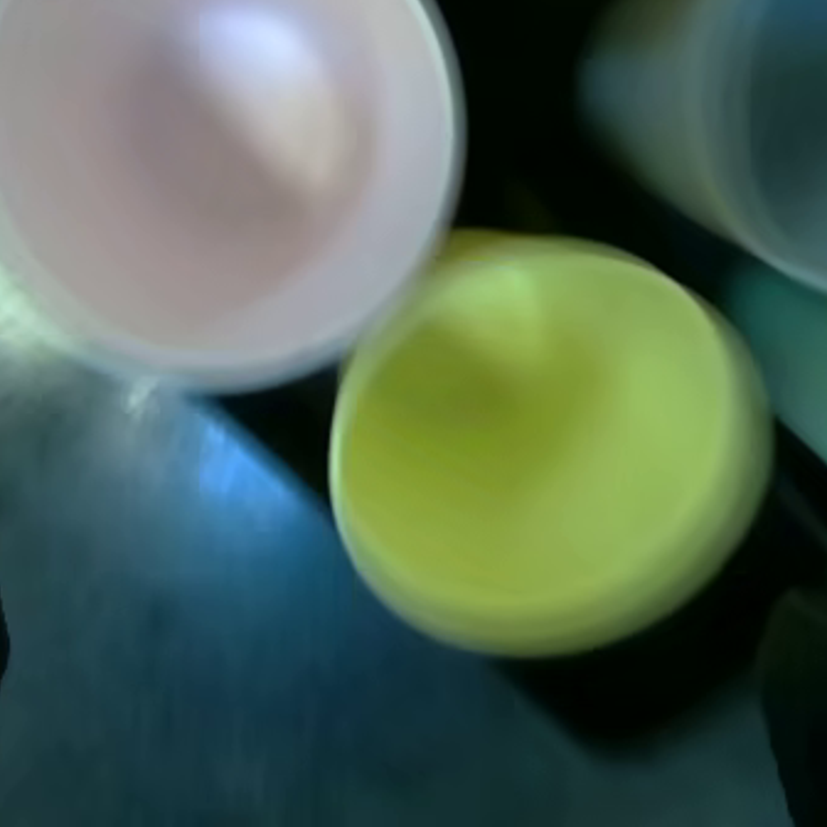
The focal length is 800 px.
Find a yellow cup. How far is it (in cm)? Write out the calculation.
Pixel: (550, 436)
Opposite edges: (398, 611), (686, 294)
Span in the image = √((686 − 398)² + (611 − 294)²) = 428 px
True span ≈ 8.5 cm
Distance from the camera = focal length × true span / span in the image = 800 × 8.5 / 428 = 15.9 cm
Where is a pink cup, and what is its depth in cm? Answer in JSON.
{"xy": [205, 264], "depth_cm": 15.0}
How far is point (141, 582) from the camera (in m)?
0.255
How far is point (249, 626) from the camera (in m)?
0.265
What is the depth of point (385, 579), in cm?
16.0
